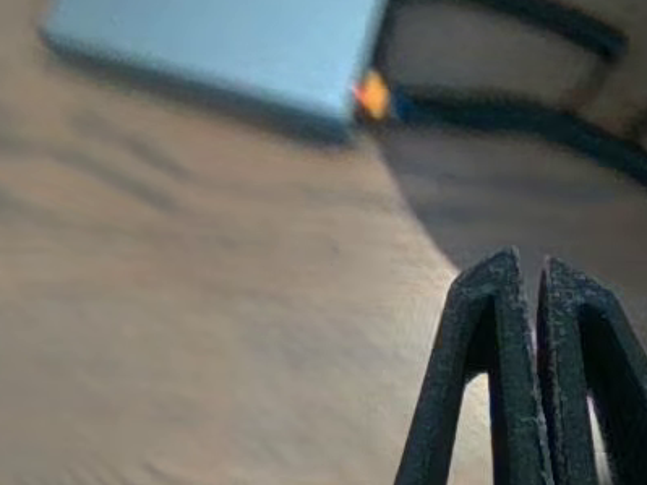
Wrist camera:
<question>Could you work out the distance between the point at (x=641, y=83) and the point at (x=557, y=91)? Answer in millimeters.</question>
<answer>Roughly 63 millimeters in a straight line.</answer>
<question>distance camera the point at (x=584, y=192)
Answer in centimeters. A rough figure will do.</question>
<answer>Estimated at 76 centimeters.</answer>
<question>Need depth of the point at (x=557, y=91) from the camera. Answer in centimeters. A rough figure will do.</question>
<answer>About 77 centimeters from the camera.</answer>
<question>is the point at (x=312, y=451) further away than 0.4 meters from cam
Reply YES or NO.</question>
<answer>YES</answer>
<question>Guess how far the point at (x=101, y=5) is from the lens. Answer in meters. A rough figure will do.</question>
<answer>I'd estimate 0.72 meters.</answer>
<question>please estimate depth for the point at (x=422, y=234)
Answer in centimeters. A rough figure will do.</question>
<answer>About 76 centimeters from the camera.</answer>
